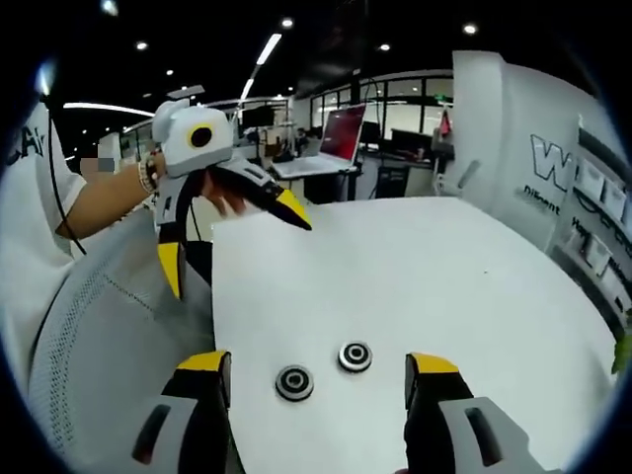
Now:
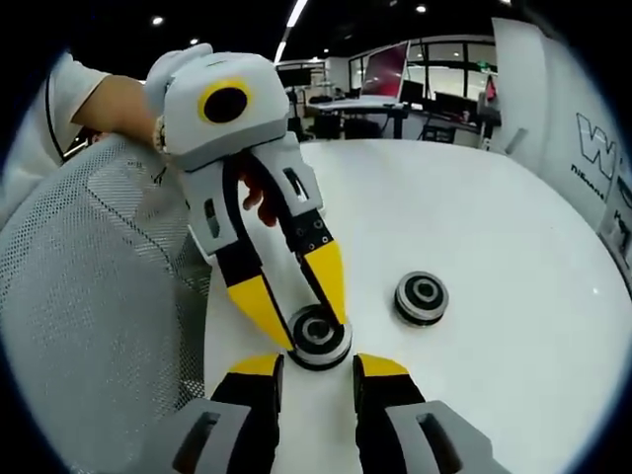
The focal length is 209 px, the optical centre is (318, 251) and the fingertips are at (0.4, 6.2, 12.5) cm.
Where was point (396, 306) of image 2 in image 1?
[338, 361]
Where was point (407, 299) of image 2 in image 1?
[344, 358]
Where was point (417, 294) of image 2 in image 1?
[350, 356]
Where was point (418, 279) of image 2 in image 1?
[352, 345]
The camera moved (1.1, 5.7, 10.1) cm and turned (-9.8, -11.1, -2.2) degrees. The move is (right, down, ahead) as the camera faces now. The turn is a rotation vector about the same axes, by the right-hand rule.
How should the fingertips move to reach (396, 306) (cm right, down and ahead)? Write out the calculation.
In image 1: (338, 361)
Lens distortion: too large to triangulate
Depth by eye: about 14.3 cm
Right of the camera: about 5.7 cm
Down from the camera: about 4.1 cm
Offset = (right, down, depth) - fingertips = (5.7, 4.1, 14.3) - (0.4, 6.2, 12.5) = (5.3, -2.1, 1.8) cm
Between the fingers? no
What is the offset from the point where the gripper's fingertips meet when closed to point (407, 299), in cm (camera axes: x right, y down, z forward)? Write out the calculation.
In image 1: (344, 358)
Lens distortion: too large to triangulate
Depth by eye: about 13.4 cm
Right of the camera: about 6.2 cm
Down from the camera: about 3.4 cm
Offset = (right, down, depth) - fingertips = (6.2, 3.4, 13.4) - (0.4, 6.2, 12.5) = (5.8, -2.8, 0.9) cm
Between the fingers? no
